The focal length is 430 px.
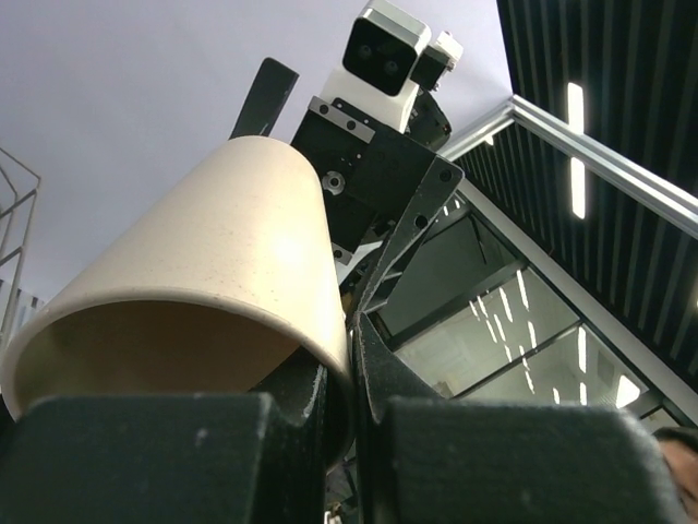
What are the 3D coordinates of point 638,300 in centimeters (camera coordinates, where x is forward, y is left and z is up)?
(365.2, -248.6, -31.3)

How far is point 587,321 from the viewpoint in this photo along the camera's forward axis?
163.34 inches

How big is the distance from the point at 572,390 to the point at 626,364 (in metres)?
0.55

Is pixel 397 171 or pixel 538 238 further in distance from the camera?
pixel 538 238

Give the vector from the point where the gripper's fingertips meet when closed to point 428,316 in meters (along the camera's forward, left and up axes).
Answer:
(4.690, -0.882, -0.564)

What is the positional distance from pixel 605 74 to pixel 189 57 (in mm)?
2770

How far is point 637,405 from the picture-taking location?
3.67m

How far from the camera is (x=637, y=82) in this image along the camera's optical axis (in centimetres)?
237.0

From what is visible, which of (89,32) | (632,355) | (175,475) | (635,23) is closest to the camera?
(175,475)

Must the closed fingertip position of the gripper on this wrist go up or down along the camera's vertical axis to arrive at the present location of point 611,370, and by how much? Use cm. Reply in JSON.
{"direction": "down", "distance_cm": 99.1}

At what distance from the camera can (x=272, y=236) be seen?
11.5 centimetres

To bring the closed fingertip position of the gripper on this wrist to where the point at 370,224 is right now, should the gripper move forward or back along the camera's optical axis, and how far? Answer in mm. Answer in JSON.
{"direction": "forward", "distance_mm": 138}

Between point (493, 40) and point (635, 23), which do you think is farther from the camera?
point (635, 23)

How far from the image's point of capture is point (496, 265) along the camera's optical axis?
15.593 feet

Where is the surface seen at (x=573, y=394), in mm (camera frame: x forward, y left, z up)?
(4100, -2153, -1257)

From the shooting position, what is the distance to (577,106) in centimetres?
269.1

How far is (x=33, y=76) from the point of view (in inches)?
19.94

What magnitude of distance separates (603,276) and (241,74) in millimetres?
4049

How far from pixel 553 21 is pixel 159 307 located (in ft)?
10.08

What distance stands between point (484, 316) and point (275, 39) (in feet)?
14.58

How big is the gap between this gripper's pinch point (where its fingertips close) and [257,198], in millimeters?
49

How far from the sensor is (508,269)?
467.0 centimetres

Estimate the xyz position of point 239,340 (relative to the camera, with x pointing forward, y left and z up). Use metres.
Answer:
(0.158, 0.041, -0.028)

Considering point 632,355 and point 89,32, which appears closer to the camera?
point 89,32

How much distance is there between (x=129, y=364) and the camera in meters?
0.13

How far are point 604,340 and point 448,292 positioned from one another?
1.60m

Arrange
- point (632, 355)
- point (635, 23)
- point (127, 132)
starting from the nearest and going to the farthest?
point (127, 132) → point (635, 23) → point (632, 355)
